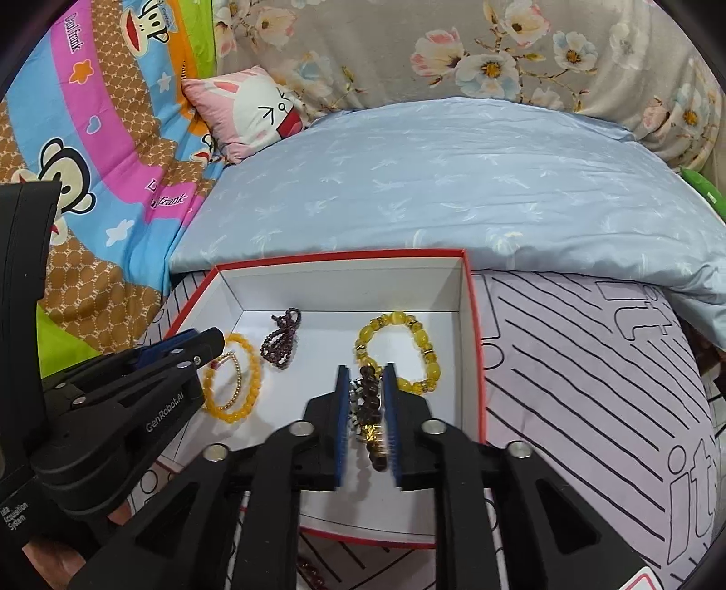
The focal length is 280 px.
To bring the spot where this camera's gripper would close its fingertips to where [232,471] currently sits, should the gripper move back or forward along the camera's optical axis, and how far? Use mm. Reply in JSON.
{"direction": "back", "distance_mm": 68}

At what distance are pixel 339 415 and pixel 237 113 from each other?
2.842 feet

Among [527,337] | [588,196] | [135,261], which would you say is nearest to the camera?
[527,337]

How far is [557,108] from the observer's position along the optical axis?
1.992 feet

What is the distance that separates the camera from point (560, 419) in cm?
14.7

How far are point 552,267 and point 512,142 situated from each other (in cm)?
38.8

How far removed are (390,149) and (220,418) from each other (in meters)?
0.507

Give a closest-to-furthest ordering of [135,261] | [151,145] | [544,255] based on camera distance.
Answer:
[544,255], [135,261], [151,145]

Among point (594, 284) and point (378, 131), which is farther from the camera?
point (378, 131)

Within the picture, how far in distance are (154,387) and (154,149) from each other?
0.695 m

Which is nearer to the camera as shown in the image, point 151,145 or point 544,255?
point 544,255

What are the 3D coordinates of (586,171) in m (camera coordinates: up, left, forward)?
(0.234, -0.387, 0.335)

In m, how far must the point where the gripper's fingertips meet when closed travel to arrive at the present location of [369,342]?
0.097

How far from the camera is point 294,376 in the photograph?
218mm

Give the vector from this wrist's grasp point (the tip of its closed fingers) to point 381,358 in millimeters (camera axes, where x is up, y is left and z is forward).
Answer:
(-4, -12, 85)

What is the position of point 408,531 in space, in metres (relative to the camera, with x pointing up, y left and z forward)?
(-0.132, -0.025, 0.123)

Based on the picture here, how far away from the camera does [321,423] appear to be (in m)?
0.082

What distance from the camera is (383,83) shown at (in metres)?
0.723

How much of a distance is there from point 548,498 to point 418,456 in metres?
0.039

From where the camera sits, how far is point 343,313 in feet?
0.836

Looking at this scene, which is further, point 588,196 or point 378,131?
point 378,131

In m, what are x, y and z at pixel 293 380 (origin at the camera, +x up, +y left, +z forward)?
(-0.060, 0.057, 0.215)

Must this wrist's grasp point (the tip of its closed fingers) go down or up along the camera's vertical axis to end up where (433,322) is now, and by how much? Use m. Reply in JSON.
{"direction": "up", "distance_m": 0.022}

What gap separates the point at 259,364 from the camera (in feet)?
0.761

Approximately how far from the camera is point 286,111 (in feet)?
2.449

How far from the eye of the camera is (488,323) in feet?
0.711

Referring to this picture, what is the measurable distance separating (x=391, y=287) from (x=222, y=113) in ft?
2.547
